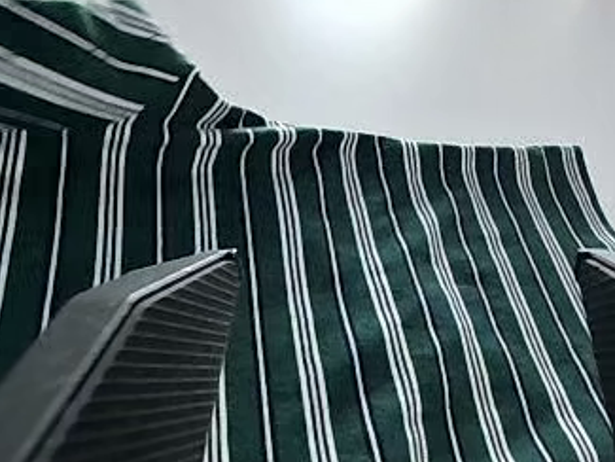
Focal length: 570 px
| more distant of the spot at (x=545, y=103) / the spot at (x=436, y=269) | the spot at (x=545, y=103) |
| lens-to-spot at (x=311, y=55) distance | 35.4 cm |
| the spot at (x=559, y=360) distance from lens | 24.1 cm |
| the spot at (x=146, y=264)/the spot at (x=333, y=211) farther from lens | the spot at (x=333, y=211) |
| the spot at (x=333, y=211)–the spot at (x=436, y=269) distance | 5.5 cm |
